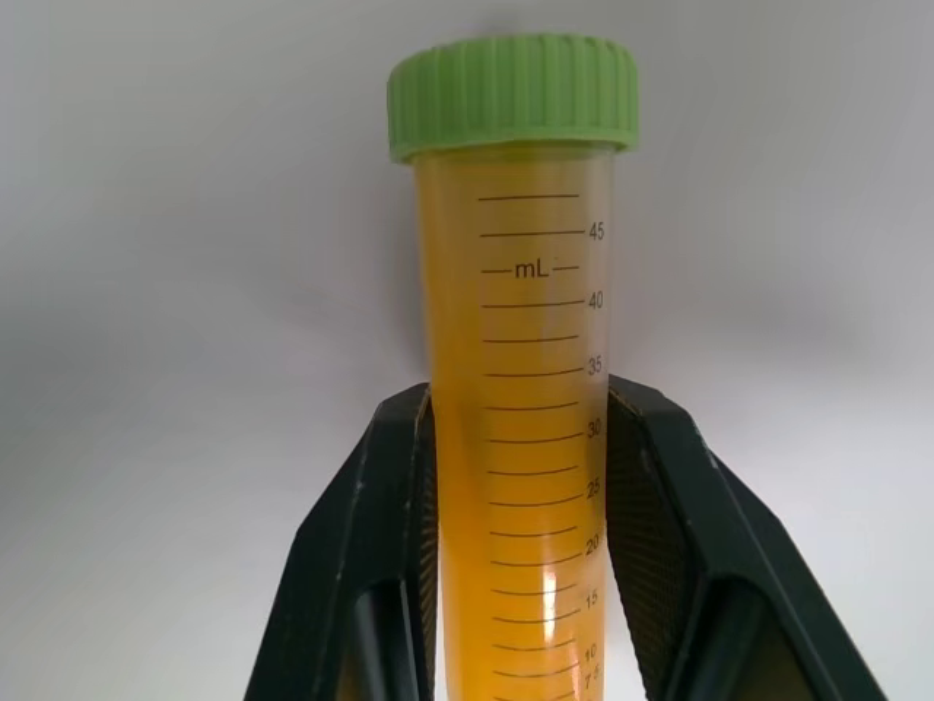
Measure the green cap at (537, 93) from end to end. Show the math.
Physical size ≈ 3.1 cm
Edges: (389, 102), (636, 88)
Size in pixels = √((636 − 389)² + (102 − 88)²) = 247 px
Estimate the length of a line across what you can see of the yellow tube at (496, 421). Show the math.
Physical size ≈ 2.4 cm
Edges: (435, 421), (604, 421)
Size in pixels = 604 − 435 = 169 px
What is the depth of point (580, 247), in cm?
7.4
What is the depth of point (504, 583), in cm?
8.5
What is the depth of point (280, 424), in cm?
11.3
